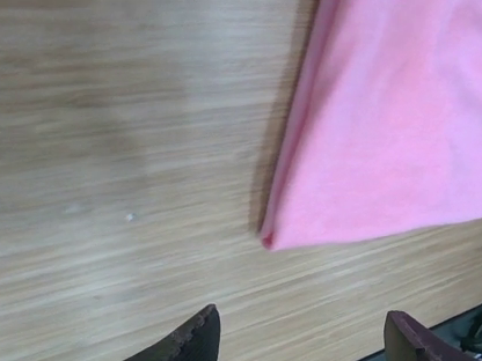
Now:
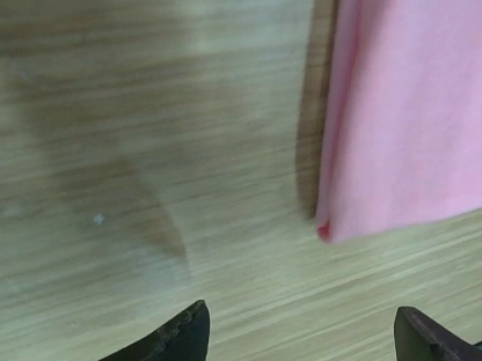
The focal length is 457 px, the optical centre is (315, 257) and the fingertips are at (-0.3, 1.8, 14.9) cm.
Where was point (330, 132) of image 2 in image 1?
[281, 168]
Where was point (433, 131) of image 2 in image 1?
[352, 177]
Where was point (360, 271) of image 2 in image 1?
[308, 269]
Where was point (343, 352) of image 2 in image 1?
[296, 338]
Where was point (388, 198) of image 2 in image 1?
[316, 221]
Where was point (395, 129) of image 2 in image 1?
[327, 168]
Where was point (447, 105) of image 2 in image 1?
[362, 161]
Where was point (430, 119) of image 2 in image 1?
[350, 169]
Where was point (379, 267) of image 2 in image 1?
[322, 267]
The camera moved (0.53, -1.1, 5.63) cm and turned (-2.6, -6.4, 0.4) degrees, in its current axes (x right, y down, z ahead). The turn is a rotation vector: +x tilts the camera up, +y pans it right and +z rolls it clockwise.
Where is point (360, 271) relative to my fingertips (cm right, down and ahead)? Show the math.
Match in image 1: (308, 269)
Lens distortion: small
Without the rotation = (308, 269) rotated by (2.6, 6.4, -0.4) degrees = (359, 248)
Shift in y = 248 - 271 = -23 px
Pixels from centre = 248 - 257 = -9 px
Depth = (focal length * move down - pixels from centre * move ahead) / shift = (457 * (-1.1) - (-9) * 5.63) / (-23) = (-502.7 - (-50.67)) / (-23) = -452.03 / (-23) = 19.7 cm
Right of the camera = (x - centre x) * depth / focal length = (360 - 315) * 19.7 / 457 = 1.9 cm
Down from the camera = (y - centre y) * depth / focal length = (271 - 257) * 19.7 / 457 = 0.6 cm
From the fingertips = (right, down, depth) - fingertips = (1.9, 0.6, 19.7) - (-0.3, 1.8, 14.9) = (2.2, -1.2, 4.8) cm
Between the fingers? no
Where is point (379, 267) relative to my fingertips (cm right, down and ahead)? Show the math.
Match in image 1: (322, 267)
Lens distortion: small
Without the rotation = (322, 267) rotated by (2.6, 6.4, -0.4) degrees = (373, 246)
Shift in y = 246 - 267 = -21 px
Pixels from centre = 246 - 257 = -11 px
Depth = (focal length * move down - pixels from centre * move ahead) / shift = (457 * (-1.1) - (-11) * 5.63) / (-21) = (-502.7 - (-61.93)) / (-21) = -440.77 / (-21) = 21.0 cm
Right of the camera = (x - centre x) * depth / focal length = (379 - 315) * 21.0 / 457 = 2.9 cm
Down from the camera = (y - centre y) * depth / focal length = (267 - 257) * 21.0 / 457 = 0.5 cm
From the fingertips = (right, down, depth) - fingertips = (2.9, 0.5, 21.0) - (-0.3, 1.8, 14.9) = (3.2, -1.3, 6.1) cm
Between the fingers? no
